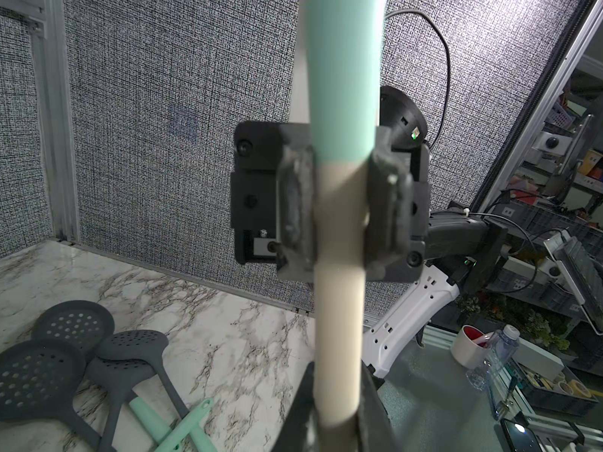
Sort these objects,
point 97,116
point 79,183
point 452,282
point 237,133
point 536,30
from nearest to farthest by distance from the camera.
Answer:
point 237,133 < point 452,282 < point 536,30 < point 97,116 < point 79,183

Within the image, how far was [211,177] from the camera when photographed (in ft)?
2.183

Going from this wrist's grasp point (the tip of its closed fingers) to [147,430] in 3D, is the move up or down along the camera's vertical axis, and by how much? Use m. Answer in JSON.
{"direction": "down", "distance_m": 0.234}

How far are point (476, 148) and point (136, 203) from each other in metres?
0.872

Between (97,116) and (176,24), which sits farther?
(97,116)

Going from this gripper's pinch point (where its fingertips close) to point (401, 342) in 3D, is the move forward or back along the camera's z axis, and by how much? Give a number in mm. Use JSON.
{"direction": "forward", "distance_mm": 295}

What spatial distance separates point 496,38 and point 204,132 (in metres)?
0.666

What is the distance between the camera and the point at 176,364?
498mm

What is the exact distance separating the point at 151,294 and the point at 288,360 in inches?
13.54

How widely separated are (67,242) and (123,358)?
428mm

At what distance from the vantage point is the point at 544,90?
0.498 m

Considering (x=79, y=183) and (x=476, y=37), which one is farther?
(x=79, y=183)

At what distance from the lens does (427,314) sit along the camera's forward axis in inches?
15.08

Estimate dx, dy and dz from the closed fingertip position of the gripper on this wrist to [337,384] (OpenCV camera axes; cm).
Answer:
(-0.2, -1.3, -2.9)

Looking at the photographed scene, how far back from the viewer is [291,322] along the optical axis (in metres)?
0.652

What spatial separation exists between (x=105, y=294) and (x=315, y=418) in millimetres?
673

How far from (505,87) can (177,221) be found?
85.7cm

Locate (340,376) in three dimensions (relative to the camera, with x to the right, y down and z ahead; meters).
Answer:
(0.010, 0.036, 0.064)

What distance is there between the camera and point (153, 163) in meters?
0.671

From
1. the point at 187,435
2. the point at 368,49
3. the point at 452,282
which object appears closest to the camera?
the point at 368,49

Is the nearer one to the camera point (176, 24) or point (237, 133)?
point (237, 133)

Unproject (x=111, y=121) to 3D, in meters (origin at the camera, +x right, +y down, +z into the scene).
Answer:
(-0.432, -0.226, 0.648)

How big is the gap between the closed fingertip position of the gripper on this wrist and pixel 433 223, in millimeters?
291

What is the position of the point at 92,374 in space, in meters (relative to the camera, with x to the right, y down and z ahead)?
(-0.312, 0.211, 0.420)

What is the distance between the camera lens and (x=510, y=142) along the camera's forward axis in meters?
0.552

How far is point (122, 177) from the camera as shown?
0.696 metres

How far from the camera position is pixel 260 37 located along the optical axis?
0.542 meters
